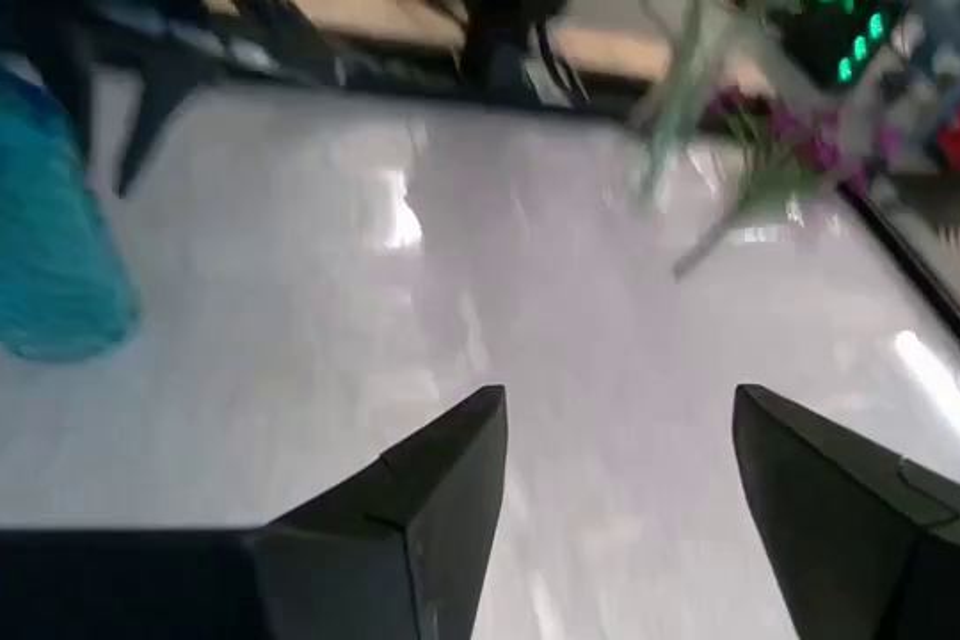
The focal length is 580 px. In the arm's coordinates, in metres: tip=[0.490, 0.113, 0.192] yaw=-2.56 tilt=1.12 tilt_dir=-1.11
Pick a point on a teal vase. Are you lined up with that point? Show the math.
Teal vase: at (61, 232)
Going straight down, the gripper lands: below the picture
Gap right in the picture: about -0.193 m
Gap up in the picture: about 0.118 m
Picture right, in the arm's axes = (cos(yaw), sin(yaw)) = (cos(-2.56), sin(-2.56)) = (-0.836, -0.549)
Picture up, in the arm's axes = (-sin(yaw), cos(yaw)) = (0.549, -0.836)
Move = gap right * picture right + gap up * picture up = -0.193 * (-0.836, -0.549) + 0.118 * (0.549, -0.836) = (0.226, 0.007) m
Target = tip + move = (0.490, 0.113) + (0.226, 0.007) = (0.716, 0.120) m
Length of the move = sqrt(0.226^2 + 0.007^2) = 0.226 m
Lined up (within 0.02 m)? 0.226 >= 0.02, so no
